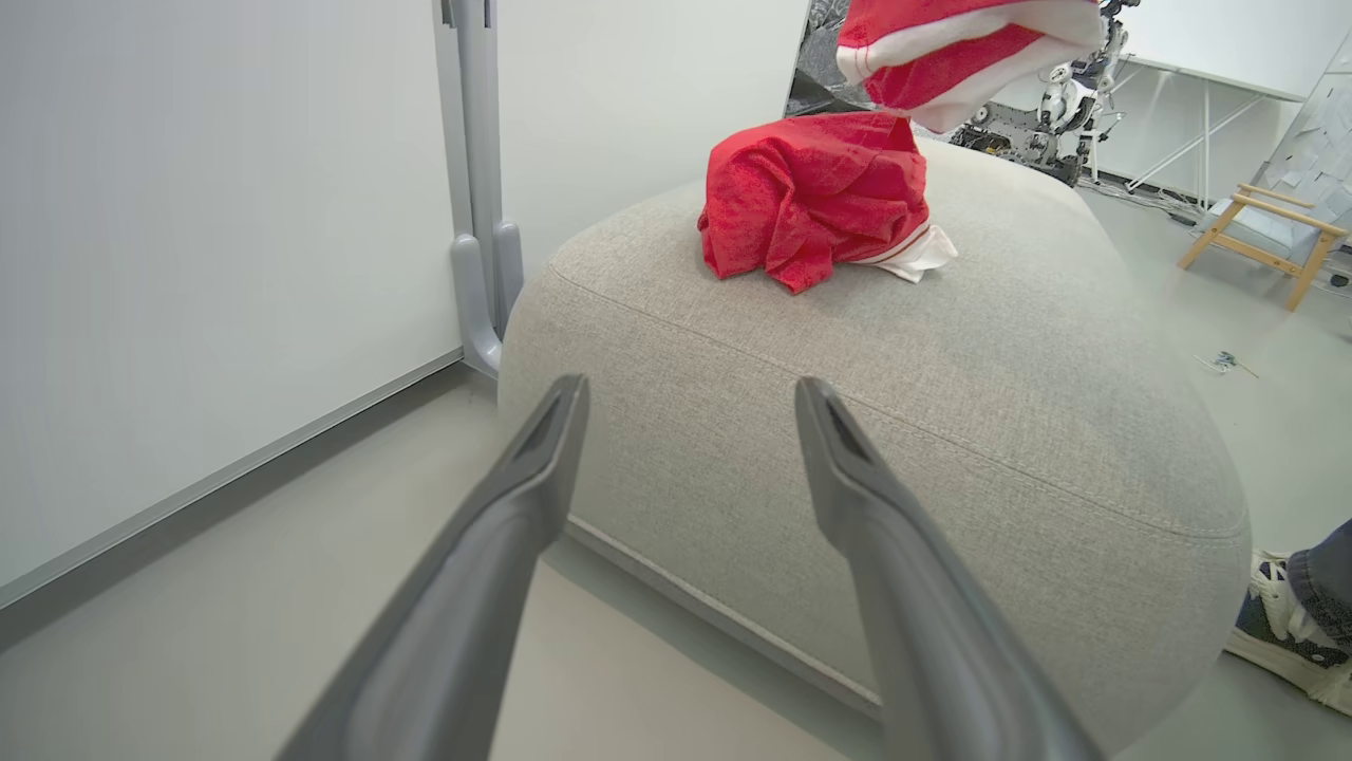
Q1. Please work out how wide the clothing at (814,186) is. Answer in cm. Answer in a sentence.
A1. The clothing at (814,186) has a width of 15.8 cm.

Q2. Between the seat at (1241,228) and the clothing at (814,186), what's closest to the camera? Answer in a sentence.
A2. For the seat at (1241,228) versus the clothing at (814,186), closer to the camera is the clothing.

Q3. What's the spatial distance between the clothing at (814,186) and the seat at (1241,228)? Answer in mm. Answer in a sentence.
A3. The distance from the clothing at (814,186) to the seat at (1241,228) is 2769 mm.

